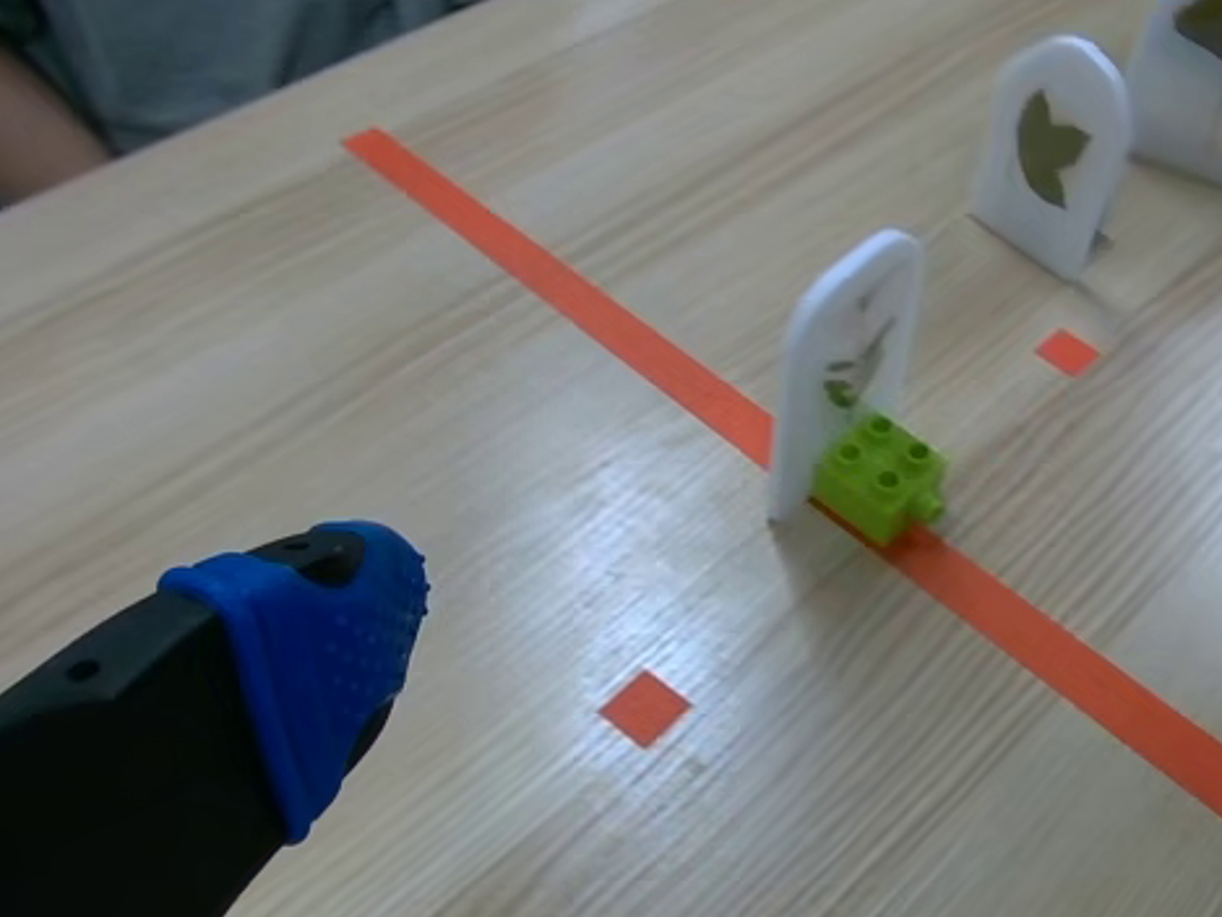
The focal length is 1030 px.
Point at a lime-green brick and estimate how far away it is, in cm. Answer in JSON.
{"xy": [881, 472], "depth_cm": 33.0}
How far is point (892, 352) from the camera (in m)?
0.332
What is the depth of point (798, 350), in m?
0.284
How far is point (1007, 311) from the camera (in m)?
0.411
